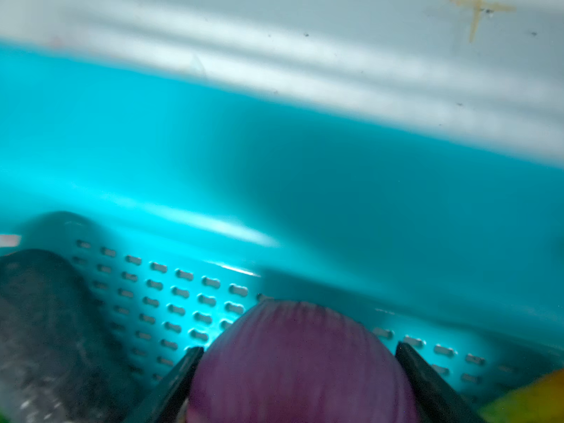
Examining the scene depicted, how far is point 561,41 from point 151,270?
0.765 ft

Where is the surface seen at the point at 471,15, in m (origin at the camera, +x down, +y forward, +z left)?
(-0.092, 0.118, -0.095)

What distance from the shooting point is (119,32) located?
0.468 feet

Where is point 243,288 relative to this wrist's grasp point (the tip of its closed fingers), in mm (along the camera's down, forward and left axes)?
(-16, 35, 25)

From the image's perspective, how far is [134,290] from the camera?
0.441 ft

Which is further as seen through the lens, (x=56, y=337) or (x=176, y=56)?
(x=176, y=56)

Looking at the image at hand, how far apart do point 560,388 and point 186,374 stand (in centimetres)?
14.2

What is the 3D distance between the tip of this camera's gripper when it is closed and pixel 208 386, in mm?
38

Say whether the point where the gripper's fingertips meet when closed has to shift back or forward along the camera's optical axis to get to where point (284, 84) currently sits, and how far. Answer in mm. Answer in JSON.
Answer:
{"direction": "forward", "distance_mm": 37}

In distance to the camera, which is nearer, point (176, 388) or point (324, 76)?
point (176, 388)

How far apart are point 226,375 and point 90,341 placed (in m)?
0.085

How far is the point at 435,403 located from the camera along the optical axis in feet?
0.207

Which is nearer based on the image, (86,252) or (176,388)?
(176,388)

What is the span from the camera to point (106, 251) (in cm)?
13.6

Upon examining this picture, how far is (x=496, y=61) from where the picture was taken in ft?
0.374

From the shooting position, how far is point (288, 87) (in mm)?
129

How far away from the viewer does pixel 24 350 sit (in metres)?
0.100

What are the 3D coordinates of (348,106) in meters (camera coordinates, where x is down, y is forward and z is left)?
(-0.051, 0.124, -0.035)

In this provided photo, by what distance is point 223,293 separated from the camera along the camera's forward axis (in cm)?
12.7

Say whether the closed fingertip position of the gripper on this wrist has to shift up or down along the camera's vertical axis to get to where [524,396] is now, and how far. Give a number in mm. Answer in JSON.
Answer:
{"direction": "down", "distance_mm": 18}

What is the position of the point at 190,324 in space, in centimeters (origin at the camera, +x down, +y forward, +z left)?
(5.7, 12.9, 4.9)

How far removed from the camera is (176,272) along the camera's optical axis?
0.432 ft

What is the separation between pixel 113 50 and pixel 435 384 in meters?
0.204

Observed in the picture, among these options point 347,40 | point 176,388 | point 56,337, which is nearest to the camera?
point 176,388

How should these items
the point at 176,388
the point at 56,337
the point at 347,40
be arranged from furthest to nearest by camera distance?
1. the point at 347,40
2. the point at 56,337
3. the point at 176,388

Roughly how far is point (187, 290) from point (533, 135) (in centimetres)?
19.1
